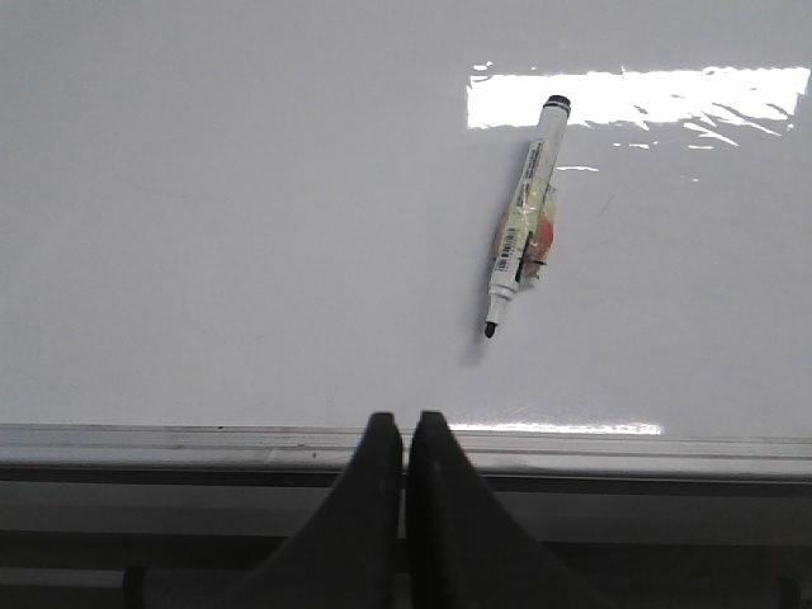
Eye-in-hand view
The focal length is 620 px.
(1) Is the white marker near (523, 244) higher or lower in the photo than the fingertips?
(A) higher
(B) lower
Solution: (A)
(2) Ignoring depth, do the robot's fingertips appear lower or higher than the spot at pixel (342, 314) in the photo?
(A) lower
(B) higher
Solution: (A)
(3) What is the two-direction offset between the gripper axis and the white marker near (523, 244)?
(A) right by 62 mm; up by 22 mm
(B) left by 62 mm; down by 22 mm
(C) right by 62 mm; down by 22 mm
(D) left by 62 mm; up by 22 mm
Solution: (C)
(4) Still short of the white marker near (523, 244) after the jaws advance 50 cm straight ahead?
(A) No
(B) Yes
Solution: (A)
